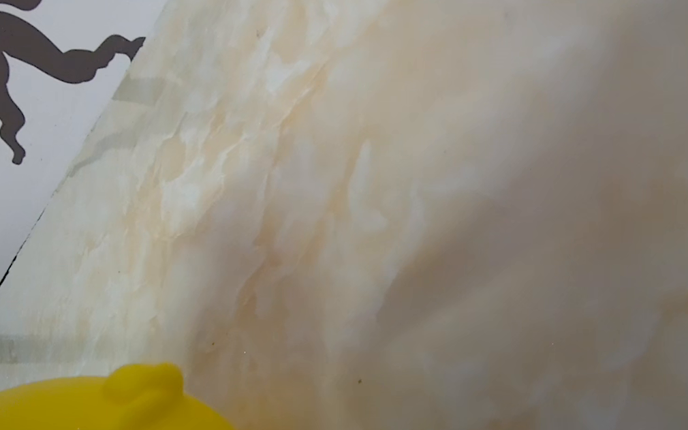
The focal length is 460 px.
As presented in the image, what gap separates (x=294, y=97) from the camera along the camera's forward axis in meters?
0.170

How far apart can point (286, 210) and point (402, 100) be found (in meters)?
0.056

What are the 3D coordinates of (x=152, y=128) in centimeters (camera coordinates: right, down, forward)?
(-10.8, -4.5, 26.8)

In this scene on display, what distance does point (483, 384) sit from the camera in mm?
97

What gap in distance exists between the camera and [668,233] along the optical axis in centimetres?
7.8

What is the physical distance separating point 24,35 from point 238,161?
0.859 ft

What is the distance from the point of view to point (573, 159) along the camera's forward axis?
92mm

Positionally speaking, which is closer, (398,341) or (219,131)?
(398,341)

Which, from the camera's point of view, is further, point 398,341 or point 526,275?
point 398,341

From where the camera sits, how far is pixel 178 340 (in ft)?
0.667

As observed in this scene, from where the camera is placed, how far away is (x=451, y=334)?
0.343 ft

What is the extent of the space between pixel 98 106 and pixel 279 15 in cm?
27.9

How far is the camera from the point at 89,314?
0.970ft

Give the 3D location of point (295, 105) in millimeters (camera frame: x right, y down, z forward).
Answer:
(-17, -36, 168)

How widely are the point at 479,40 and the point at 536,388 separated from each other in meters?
0.077

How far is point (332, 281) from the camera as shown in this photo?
0.450 feet

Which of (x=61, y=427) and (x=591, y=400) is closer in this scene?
(x=591, y=400)

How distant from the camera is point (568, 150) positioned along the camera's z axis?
3.66 inches

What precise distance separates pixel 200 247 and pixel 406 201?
115mm

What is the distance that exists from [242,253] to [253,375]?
0.143 ft

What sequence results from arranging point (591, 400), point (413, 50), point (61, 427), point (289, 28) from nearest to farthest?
point (591, 400)
point (61, 427)
point (413, 50)
point (289, 28)

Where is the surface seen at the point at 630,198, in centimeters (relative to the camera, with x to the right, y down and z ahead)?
(5.3, -0.3, 8.3)

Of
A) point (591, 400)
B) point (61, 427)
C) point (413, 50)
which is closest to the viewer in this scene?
point (591, 400)
